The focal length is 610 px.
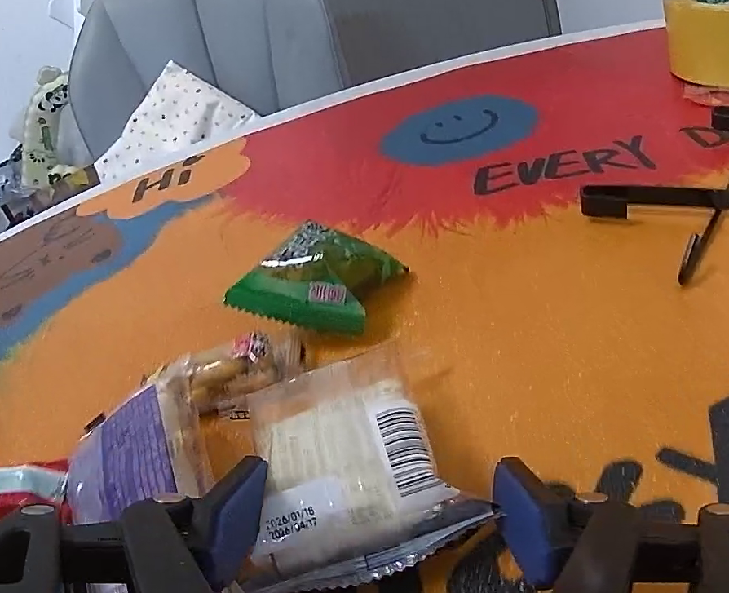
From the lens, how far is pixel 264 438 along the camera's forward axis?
0.153 m

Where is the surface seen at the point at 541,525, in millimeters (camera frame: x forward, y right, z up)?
(94, 29, -38)

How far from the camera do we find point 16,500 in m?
0.196

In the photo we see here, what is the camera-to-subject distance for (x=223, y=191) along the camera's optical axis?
1.268 ft

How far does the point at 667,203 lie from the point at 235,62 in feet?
2.851

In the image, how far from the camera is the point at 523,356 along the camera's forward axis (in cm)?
20.3

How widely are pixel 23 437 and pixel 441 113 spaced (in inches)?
12.14

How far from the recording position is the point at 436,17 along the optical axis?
176.3 cm

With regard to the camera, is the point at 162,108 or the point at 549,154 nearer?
the point at 549,154

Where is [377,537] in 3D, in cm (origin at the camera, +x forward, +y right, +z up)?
(12.3, 0.2, -5.1)

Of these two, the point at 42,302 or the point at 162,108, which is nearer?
the point at 42,302

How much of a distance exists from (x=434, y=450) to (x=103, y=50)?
986mm

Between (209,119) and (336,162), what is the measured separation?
2.088ft

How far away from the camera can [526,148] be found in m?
0.315

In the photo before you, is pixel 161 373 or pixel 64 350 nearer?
pixel 161 373

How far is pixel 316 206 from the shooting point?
0.330m

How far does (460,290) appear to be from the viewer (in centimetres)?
24.0

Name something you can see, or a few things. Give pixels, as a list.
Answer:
- clear cracker pack (346, 450)
